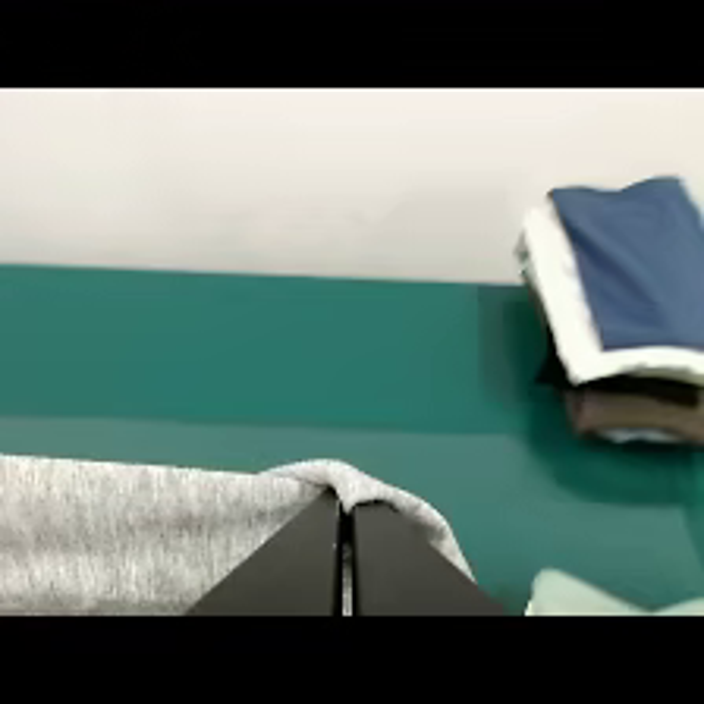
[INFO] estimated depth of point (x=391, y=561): 0.120 m
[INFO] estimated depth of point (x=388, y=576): 0.114 m
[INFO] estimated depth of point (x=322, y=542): 0.129 m
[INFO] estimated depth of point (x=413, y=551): 0.124 m
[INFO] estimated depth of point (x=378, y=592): 0.111 m
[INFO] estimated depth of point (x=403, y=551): 0.124 m
